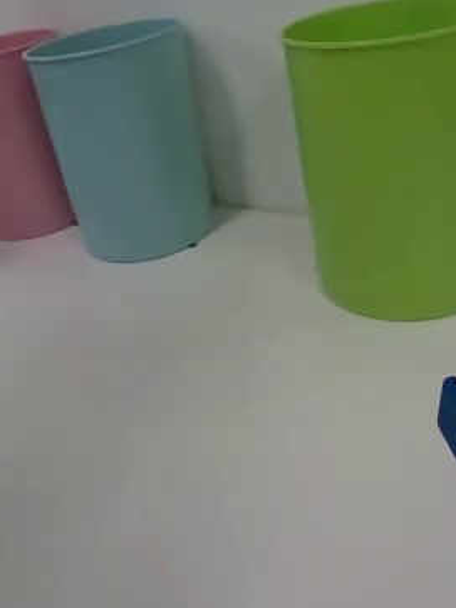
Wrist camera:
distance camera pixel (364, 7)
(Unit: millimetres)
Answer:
Looks like 504 millimetres.
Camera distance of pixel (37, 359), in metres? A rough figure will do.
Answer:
The camera is 0.56 metres from pixel (37, 359).
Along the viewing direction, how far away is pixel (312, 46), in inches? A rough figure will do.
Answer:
Depth: 16 inches.
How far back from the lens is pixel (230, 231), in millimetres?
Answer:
It's roughly 700 millimetres from the lens.
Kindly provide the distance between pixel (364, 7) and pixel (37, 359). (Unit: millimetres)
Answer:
It comes to 394 millimetres.
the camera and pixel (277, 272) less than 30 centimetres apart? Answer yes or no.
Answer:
No
